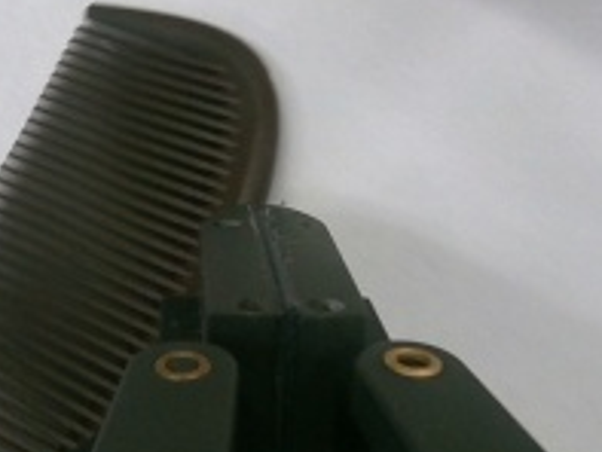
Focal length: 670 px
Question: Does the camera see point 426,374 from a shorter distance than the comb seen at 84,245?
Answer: yep

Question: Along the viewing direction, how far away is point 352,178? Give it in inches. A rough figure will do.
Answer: Estimated at 5 in.

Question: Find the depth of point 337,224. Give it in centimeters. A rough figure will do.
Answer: I'd estimate 11 cm.

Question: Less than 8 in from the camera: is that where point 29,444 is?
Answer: yep

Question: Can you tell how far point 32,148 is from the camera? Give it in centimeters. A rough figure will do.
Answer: The depth is 12 cm.

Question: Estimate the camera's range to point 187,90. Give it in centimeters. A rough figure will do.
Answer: I'd say 13 cm.

